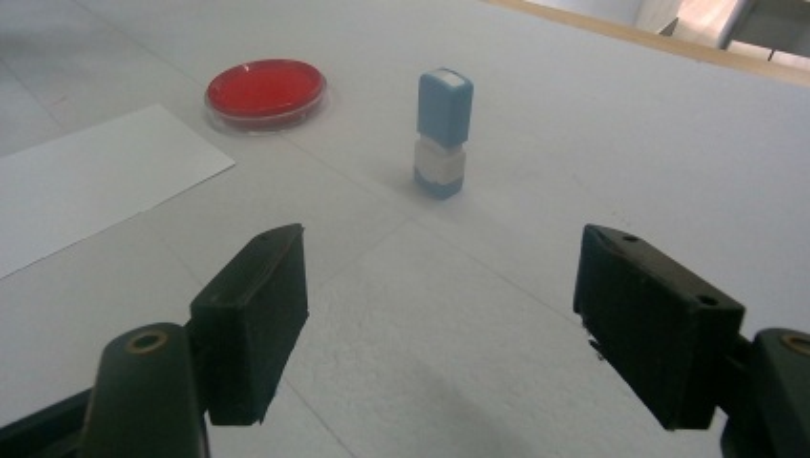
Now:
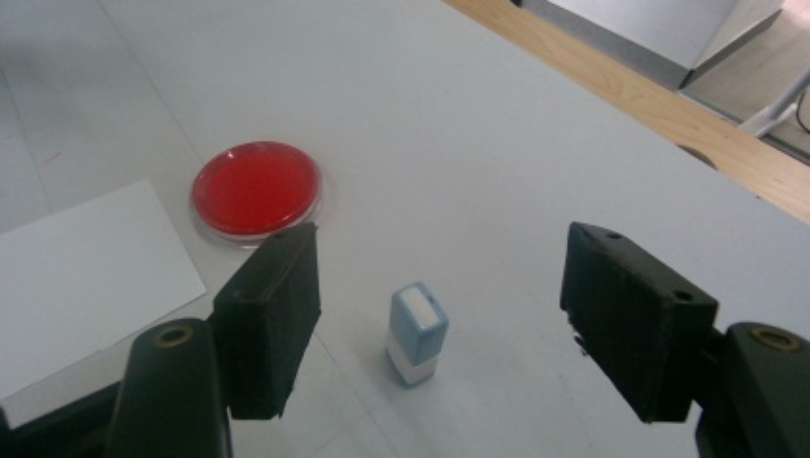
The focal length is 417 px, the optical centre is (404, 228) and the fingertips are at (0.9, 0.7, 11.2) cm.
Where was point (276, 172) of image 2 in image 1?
[284, 78]
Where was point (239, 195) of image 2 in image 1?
[253, 93]
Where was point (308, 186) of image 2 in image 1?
[316, 83]
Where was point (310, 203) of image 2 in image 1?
[319, 97]
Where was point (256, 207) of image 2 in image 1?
[271, 98]
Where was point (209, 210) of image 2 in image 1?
[225, 104]
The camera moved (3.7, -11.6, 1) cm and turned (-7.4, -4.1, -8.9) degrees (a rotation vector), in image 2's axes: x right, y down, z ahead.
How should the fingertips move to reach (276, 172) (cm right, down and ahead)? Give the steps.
In image 1: (284, 78)
Lens distortion: small
Without the rotation = (284, 78) rotated by (7.4, 4.1, 8.9) degrees = (339, 1)
Parallax in y = 1 - 172 = -171 px
Pixels from centre = 1 - 228 = -227 px
Depth = (focal length × move down - pixels from centre × move ahead) / parallax = (417 × (-11.6) - (-227) × 1) / (-171) = (-4837.2 - (-227)) / (-171) = -4610.2 / (-171) = 27.0 cm
Right of the camera = (x - centre x) × depth / focal length = (276 - 404) × 27.0 / 417 = -8.3 cm
Down from the camera = (y - centre y) × depth / focal length = (172 - 228) × 27.0 / 417 = -3.6 cm
From the fingertips = (right, down, depth) - fingertips = (-8.3, -3.6, 27.0) - (0.9, 0.7, 11.2) = (-9.2, -4.3, 15.8) cm
Between the fingers? no
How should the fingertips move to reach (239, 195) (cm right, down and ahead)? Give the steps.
In image 1: (253, 93)
Lens distortion: small
Without the rotation = (253, 93) rotated by (7.4, 4.1, 8.9) degrees = (306, 14)
Parallax in y = 14 - 195 = -181 px
Pixels from centre = 14 - 228 = -214 px
Depth = (focal length × move down - pixels from centre × move ahead) / parallax = (417 × (-11.6) - (-214) × 1) / (-181) = (-4837.2 - (-214)) / (-181) = -4623.2 / (-181) = 25.5 cm
Right of the camera = (x - centre x) × depth / focal length = (239 - 404) × 25.5 / 417 = -10.1 cm
Down from the camera = (y - centre y) × depth / focal length = (195 - 228) × 25.5 / 417 = -2.0 cm
From the fingertips = (right, down, depth) - fingertips = (-10.1, -2.0, 25.5) - (0.9, 0.7, 11.2) = (-11.0, -2.7, 14.3) cm
Between the fingers? no
